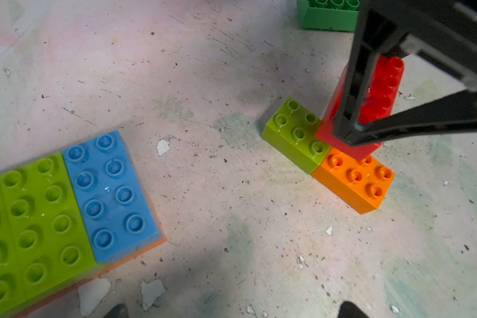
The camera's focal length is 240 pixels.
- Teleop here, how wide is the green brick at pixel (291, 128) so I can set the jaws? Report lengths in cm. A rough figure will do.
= 5
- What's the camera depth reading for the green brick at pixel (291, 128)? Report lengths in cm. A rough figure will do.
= 18
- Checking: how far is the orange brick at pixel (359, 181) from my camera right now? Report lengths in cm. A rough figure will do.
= 17
